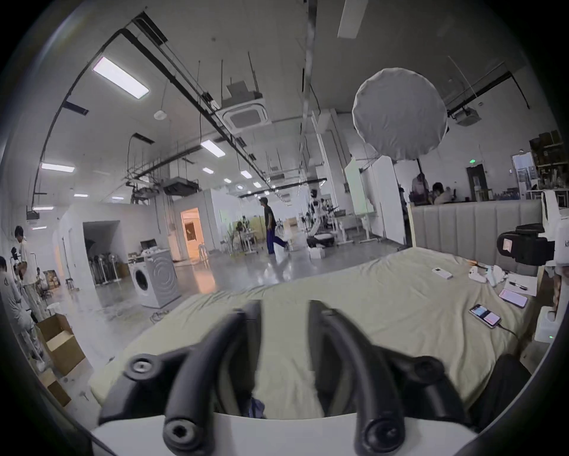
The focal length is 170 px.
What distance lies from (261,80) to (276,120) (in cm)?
227.5

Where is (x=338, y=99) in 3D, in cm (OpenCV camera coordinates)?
(195.0, -470.7, 479.1)

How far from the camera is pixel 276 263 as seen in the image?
12.677 ft

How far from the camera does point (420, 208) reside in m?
1.040

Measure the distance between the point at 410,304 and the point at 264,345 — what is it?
629mm

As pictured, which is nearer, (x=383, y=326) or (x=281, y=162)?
(x=383, y=326)

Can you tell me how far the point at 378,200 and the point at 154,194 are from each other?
862.7 centimetres

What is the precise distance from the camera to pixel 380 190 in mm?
3233

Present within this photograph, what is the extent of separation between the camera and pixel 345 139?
6.033m

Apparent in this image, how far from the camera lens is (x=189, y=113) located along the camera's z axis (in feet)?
13.762

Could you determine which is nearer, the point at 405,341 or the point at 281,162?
the point at 405,341

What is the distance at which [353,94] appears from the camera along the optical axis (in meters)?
4.388

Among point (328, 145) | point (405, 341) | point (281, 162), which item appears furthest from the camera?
point (281, 162)

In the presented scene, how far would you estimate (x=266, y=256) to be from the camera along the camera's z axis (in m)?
4.818

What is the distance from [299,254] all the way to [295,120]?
5497 mm

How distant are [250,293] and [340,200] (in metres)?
5.503

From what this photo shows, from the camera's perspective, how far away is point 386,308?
585 millimetres

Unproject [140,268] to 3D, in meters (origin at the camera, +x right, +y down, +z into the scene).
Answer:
(-2.141, 0.584, 1.859)

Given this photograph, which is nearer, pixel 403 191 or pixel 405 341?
pixel 405 341

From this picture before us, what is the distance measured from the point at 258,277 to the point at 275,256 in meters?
1.618

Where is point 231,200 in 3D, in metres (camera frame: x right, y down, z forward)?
(-2.548, -1.323, 7.678)

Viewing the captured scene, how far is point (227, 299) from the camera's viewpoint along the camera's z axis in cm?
105.7

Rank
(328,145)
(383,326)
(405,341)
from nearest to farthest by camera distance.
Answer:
(405,341), (383,326), (328,145)
